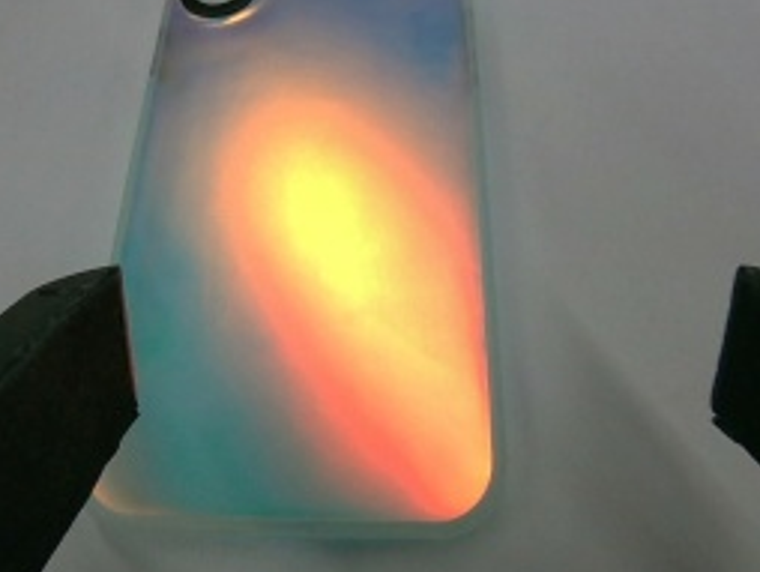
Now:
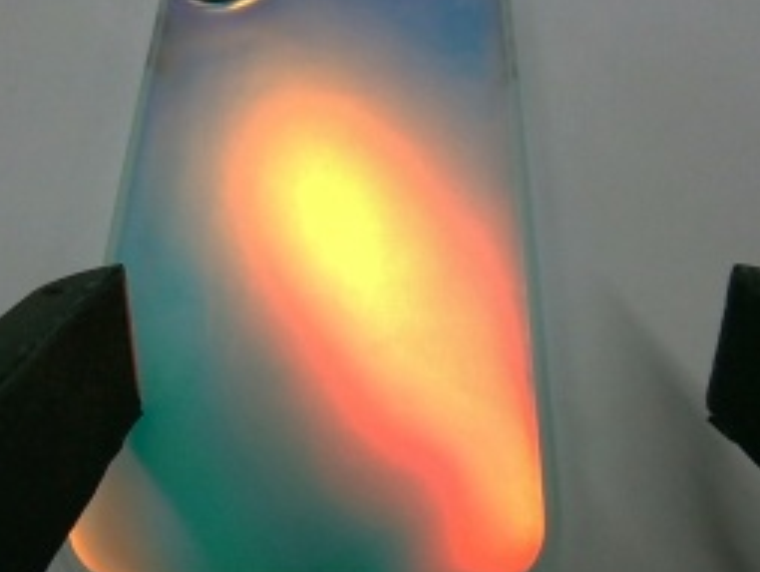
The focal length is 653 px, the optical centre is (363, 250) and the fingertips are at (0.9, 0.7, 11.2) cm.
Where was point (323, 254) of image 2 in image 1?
[307, 238]
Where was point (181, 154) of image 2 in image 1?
[181, 152]
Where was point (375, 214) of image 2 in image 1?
[353, 202]
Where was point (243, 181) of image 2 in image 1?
[237, 175]
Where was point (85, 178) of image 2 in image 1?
[94, 173]
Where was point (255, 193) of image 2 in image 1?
[248, 186]
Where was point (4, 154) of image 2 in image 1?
[20, 151]
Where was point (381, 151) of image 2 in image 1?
[359, 148]
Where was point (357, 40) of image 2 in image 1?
[339, 51]
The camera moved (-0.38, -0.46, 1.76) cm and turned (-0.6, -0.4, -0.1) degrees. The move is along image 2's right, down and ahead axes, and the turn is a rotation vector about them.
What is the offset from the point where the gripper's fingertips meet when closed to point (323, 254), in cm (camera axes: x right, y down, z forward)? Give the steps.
In image 1: (307, 238)
Lens distortion: small
With the camera's turn undone = (307, 238) rotated by (0.6, 0.4, 0.1) degrees = (312, 231)
Shift in y = 231 − 254 = -23 px
Pixels from centre = 231 − 250 = -19 px
Depth = (focal length × move down − pixels from centre × move ahead) ÷ shift = (653 × (-0.46) − (-19) × 1.76) ÷ (-23) = (-300.38 − (-33.44)) ÷ (-23) = -266.94 ÷ (-23) = 11.6 cm
Right of the camera = (x − centre x) × depth ÷ focal length = (323 − 363) × 11.6 ÷ 653 = -0.7 cm
Down from the camera = (y − centre y) × depth ÷ focal length = (254 − 250) × 11.6 ÷ 653 = 0.1 cm
Offset = (right, down, depth) − fingertips = (-0.7, 0.1, 11.6) − (0.9, 0.7, 11.2) = (-1.6, -0.6, 0.4) cm
Would closing now pinch that exact spot? maybe
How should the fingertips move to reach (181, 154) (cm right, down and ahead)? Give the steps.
In image 1: (181, 152)
Lens distortion: small, but there's too little parallax to triangulate reliably
Estimated depth ≈ 12.9 cm
Right of the camera = (x − centre x) × depth ÷ focal length = (181 − 363) × 12.9 ÷ 653 = -3.6 cm
Down from the camera = (y − centre y) × depth ÷ focal length = (154 − 250) × 12.9 ÷ 653 = -1.9 cm
Offset = (right, down, depth) − fingertips = (-3.6, -1.9, 12.9) − (0.9, 0.7, 11.2) = (-4.5, -2.6, 1.7) cm
Would closing now pinch that exact spot? no
